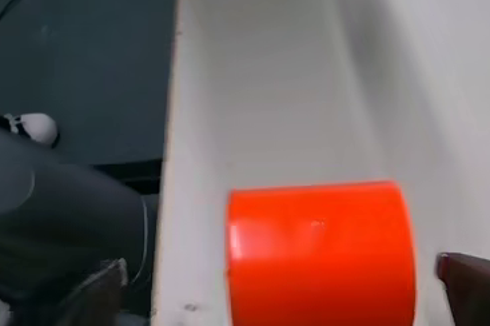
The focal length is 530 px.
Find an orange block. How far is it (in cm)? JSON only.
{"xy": [321, 273], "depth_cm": 8.7}
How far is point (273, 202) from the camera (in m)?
0.09
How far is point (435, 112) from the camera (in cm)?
16.7
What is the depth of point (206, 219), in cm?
15.5
